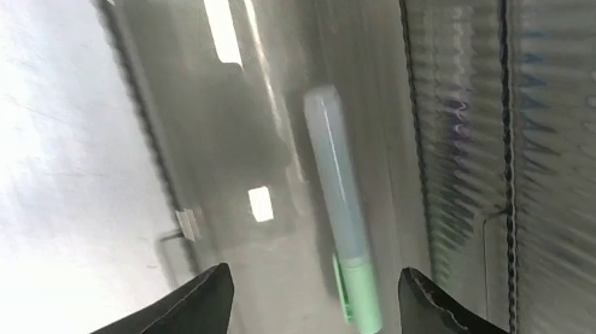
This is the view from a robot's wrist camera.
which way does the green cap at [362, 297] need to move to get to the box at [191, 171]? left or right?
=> Left.
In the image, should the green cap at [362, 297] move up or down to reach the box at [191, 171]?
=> Up.
